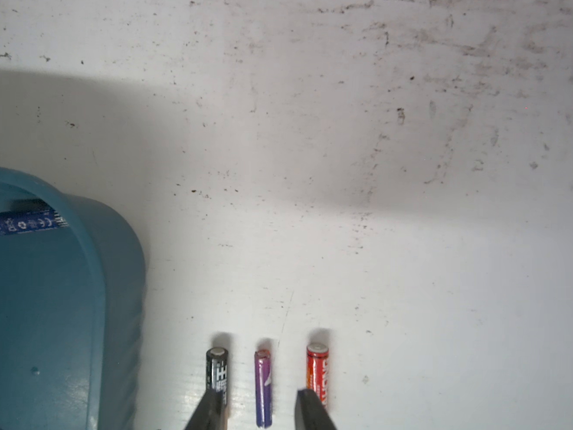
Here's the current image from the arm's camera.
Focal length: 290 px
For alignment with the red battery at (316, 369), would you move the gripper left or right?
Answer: right
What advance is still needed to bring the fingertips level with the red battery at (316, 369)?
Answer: 60 millimetres
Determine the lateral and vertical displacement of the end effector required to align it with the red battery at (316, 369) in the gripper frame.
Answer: right 36 millimetres and down 53 millimetres
